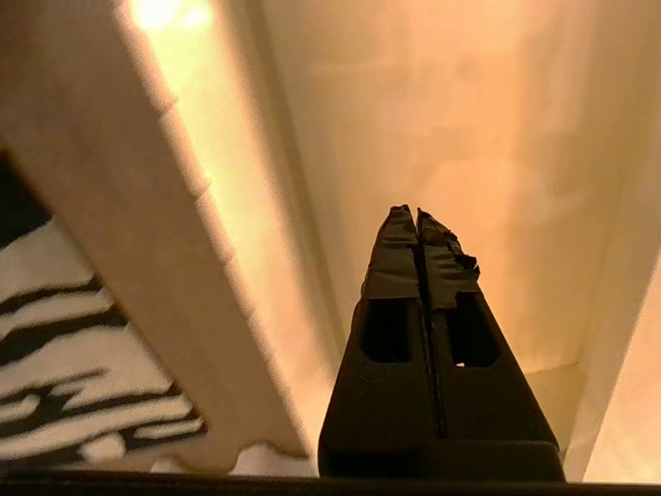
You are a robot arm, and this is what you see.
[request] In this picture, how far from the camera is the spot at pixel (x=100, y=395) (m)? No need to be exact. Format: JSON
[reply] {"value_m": 0.77}
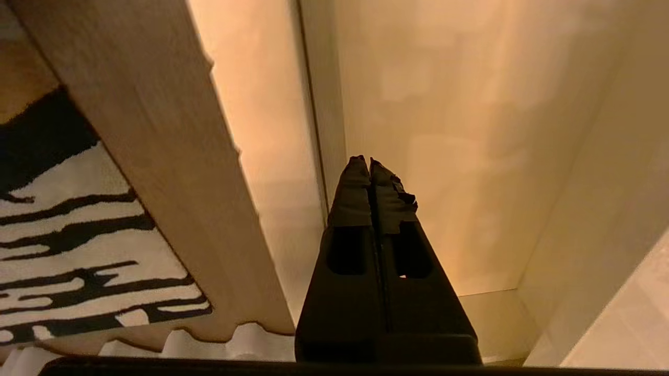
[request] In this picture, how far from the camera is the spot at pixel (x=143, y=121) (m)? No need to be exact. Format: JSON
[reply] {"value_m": 0.51}
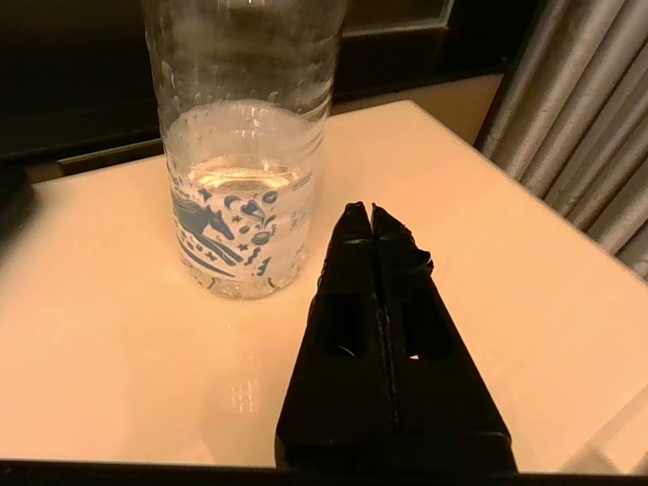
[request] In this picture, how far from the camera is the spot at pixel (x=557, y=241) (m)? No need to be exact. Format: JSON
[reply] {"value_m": 0.29}
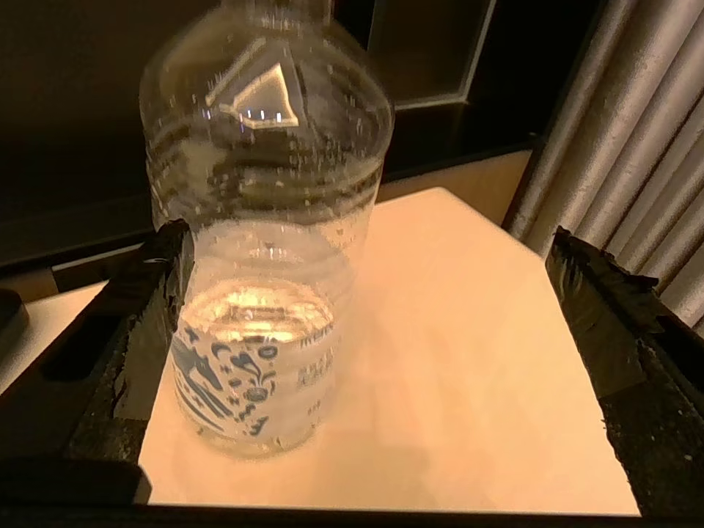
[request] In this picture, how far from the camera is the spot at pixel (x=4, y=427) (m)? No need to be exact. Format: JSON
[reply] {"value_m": 0.06}
